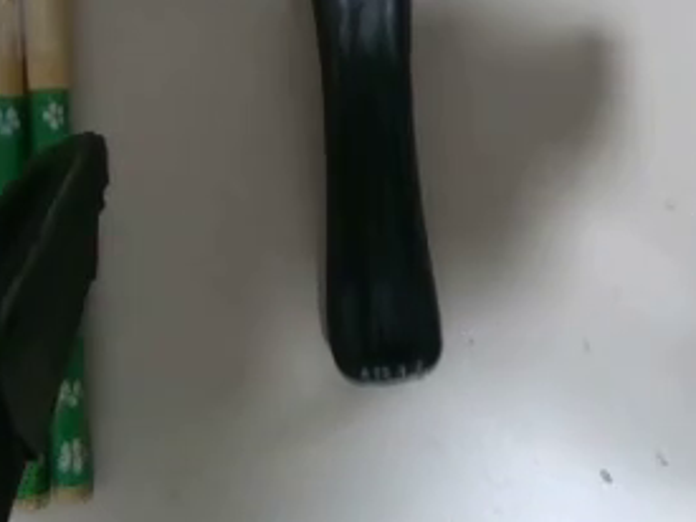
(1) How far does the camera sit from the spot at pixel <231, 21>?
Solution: 0.167 m.
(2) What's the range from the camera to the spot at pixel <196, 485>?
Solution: 0.180 m.
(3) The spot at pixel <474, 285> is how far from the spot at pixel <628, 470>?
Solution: 0.057 m.
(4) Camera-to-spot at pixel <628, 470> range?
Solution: 0.193 m.
